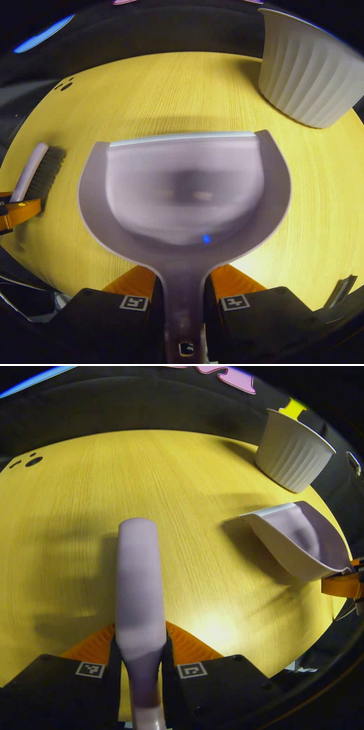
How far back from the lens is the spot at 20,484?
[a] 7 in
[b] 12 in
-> [a] 7 in
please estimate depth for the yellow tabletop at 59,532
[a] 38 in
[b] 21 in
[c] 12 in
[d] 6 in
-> [d] 6 in
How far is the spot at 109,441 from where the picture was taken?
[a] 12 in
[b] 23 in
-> [a] 12 in
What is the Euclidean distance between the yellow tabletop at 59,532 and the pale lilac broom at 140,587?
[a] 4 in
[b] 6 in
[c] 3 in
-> [b] 6 in
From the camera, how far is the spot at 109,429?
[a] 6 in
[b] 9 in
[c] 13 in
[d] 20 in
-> [c] 13 in
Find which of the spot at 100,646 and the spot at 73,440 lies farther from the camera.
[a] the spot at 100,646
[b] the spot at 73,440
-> [b] the spot at 73,440
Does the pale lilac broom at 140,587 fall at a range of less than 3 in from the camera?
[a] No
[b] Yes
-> [a] No
